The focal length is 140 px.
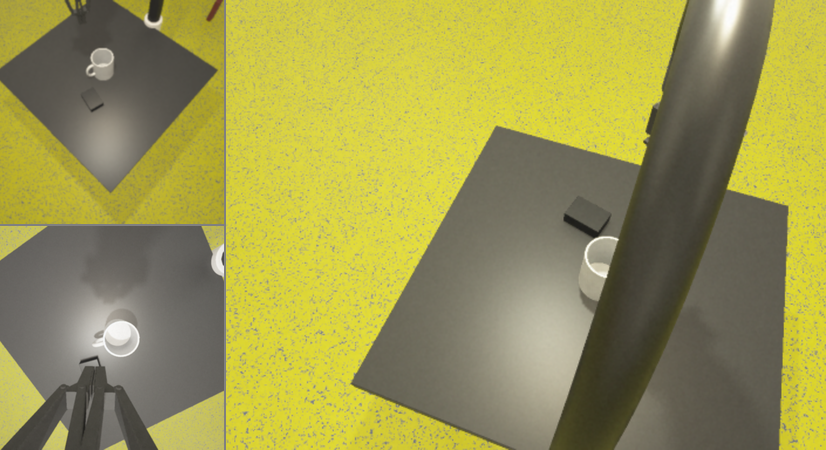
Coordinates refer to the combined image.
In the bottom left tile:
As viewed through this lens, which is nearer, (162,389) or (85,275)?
(85,275)

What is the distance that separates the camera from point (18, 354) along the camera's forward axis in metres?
0.449

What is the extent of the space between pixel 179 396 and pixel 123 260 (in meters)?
0.496

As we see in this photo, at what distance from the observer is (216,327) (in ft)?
1.524

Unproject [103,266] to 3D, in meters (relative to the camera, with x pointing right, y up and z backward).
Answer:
(-0.025, 0.214, -0.411)

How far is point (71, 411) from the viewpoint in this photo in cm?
50.0

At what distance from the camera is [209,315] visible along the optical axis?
1.496ft

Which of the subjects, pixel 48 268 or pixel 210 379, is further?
pixel 210 379

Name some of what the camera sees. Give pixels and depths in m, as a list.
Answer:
- mug [119, 338]: 0.451 m

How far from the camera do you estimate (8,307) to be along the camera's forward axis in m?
0.419

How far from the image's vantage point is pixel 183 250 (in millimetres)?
415

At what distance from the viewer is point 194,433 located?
1.335 meters

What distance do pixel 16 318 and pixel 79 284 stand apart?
0.758 ft

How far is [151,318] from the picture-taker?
44.8cm

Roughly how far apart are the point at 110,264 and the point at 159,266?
0.483 feet

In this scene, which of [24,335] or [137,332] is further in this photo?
[24,335]

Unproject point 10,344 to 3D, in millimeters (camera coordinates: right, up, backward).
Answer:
(-340, -21, -442)

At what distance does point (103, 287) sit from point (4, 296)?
1.025 feet
